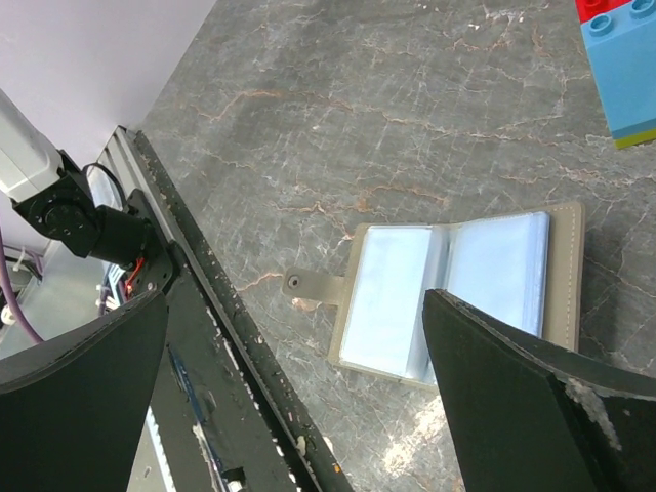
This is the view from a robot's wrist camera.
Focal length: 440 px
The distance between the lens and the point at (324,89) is forty-one centimetres.
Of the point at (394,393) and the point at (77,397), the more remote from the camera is the point at (394,393).
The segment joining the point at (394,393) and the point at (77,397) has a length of twenty-two centimetres.
